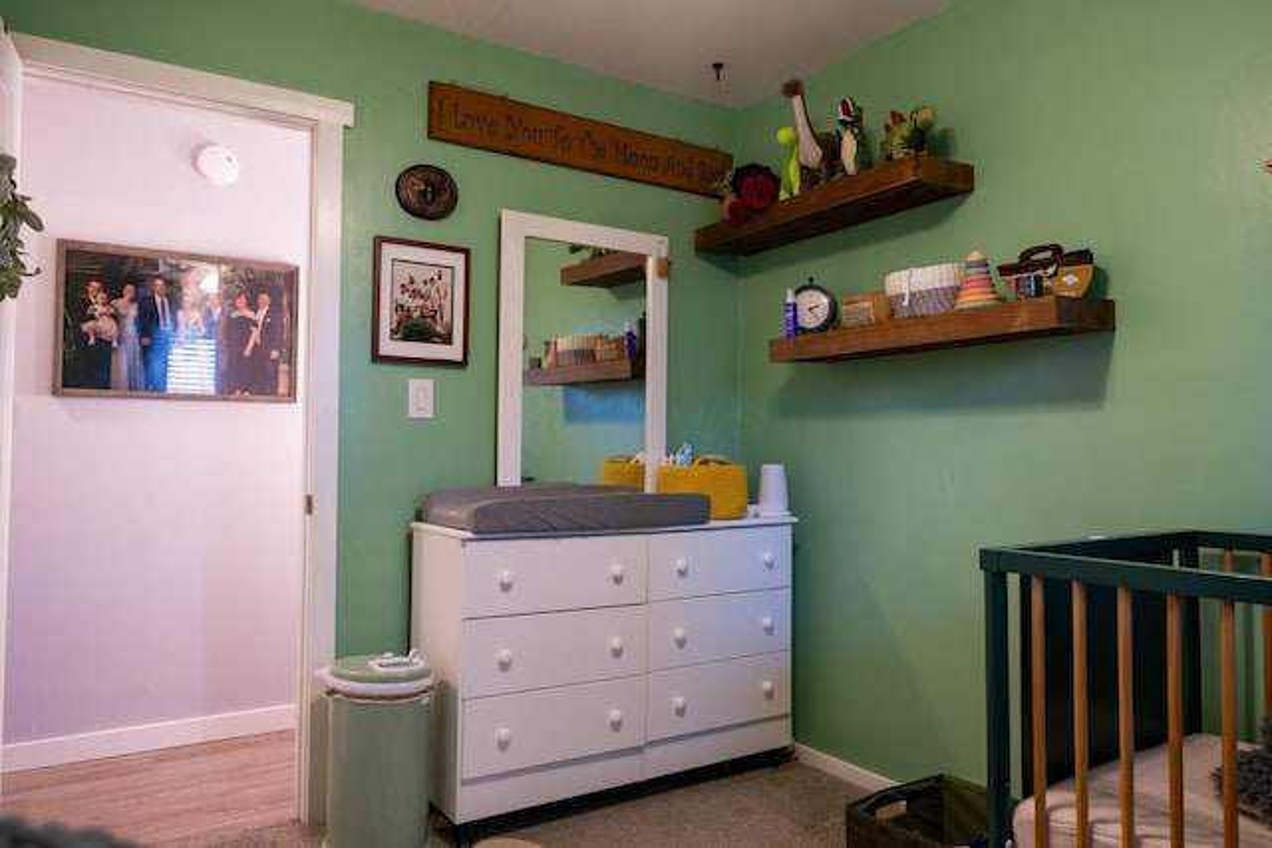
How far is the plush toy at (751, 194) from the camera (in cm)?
301.8
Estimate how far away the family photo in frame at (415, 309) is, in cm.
266.6
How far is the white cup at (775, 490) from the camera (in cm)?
295.5
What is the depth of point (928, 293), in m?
2.402
